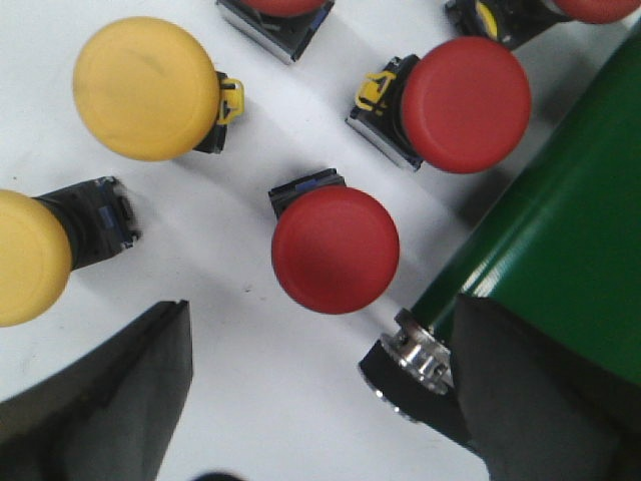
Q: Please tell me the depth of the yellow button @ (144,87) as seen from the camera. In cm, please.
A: roughly 13.1 cm
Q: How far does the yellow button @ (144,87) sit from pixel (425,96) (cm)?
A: roughly 7.7 cm
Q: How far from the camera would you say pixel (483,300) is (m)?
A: roughly 0.116 m
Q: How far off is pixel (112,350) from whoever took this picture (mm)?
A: roughly 88 mm
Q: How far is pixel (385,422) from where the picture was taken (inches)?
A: roughly 9.2 in
